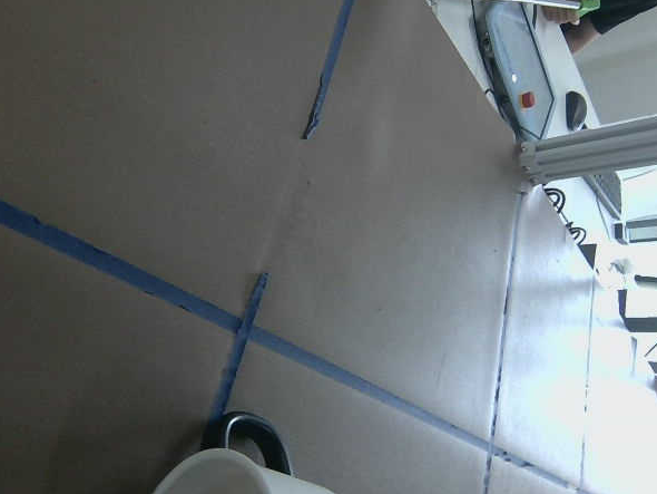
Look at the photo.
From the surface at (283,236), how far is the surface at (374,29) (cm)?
It's about 23.0 cm.

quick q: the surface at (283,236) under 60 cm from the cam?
yes

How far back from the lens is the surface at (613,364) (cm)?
The camera is 106.5 cm from the surface at (613,364).

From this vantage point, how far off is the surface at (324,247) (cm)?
Approximately 39.3 cm.

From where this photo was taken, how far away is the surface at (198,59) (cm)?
About 31.6 cm.

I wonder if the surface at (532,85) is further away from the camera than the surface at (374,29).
yes

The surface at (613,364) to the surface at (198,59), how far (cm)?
That's roughly 106.6 cm.

